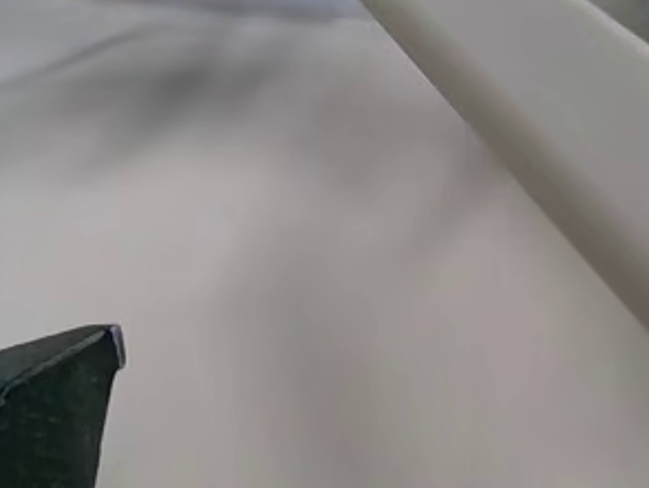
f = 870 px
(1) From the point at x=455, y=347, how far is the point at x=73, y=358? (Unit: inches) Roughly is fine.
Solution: The distance is about 6 inches.
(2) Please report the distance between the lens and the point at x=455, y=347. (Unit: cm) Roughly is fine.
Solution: Around 23 centimetres.
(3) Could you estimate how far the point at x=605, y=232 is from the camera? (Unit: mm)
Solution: Somewhere near 108 millimetres.
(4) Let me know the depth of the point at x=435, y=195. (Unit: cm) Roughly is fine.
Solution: It's about 30 centimetres away.
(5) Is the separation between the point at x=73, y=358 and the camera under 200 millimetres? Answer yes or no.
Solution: Yes
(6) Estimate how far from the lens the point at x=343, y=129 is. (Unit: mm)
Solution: 337 millimetres.
